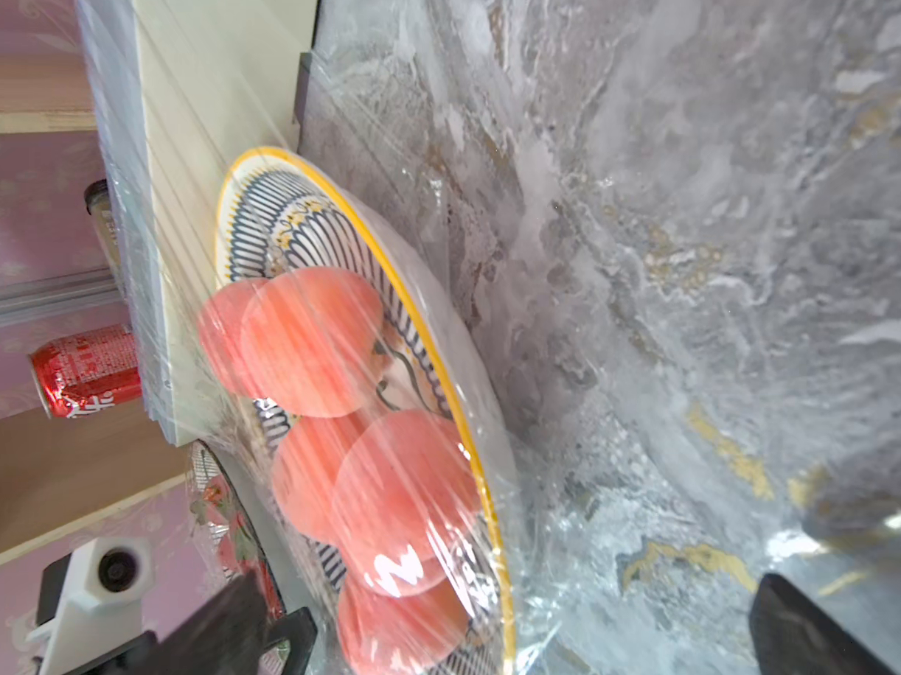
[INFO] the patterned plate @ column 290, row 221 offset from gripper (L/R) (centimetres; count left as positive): +8.5
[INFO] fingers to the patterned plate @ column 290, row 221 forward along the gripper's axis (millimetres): 129
